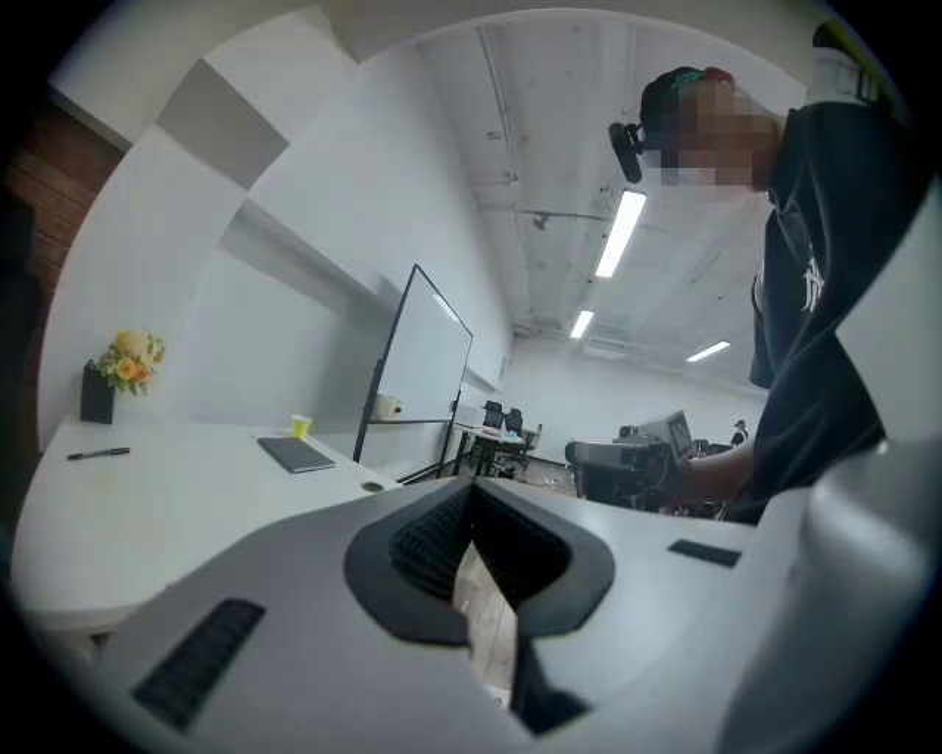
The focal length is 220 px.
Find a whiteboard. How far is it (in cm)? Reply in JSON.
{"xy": [430, 342], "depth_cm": 147.9}
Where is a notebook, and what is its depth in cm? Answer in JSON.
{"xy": [289, 451], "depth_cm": 52.6}
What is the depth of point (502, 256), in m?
3.002
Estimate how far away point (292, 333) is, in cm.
84.5
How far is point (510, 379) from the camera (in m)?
5.291
